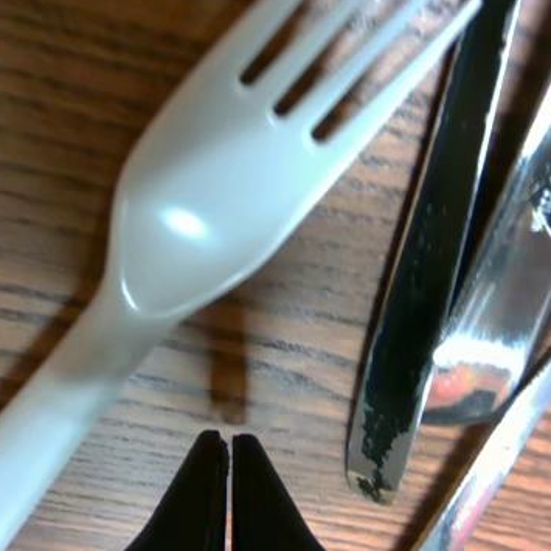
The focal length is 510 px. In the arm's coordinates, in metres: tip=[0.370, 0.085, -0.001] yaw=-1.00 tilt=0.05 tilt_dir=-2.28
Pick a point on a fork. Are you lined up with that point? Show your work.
Fork: at (230, 171)
Going straight down, the gripper lands at: (224, 422)
Error right in the picture ≈ 0.001 m
Error up in the picture ≈ 0.054 m
Picture right, in the arm's axes = (cos(yaw), sin(yaw)) = (cos(-1.00), sin(-1.00)) = (0.540, -0.841)
Picture up, in the arm's axes = (-sin(yaw), cos(yaw)) = (0.841, 0.540)
Move = error right × picture right + error up × picture up = 0.001 × (0.540, -0.841) + 0.054 × (0.841, 0.540) = (0.046, 0.028) m
Target = tip + move = (0.370, 0.085) + (0.046, 0.028) = (0.416, 0.113) m
Length of the move = √(0.046² + 0.028²) = 0.054 m
Lined up (within 0.02 m)? 0.054 ≥ 0.02, so no
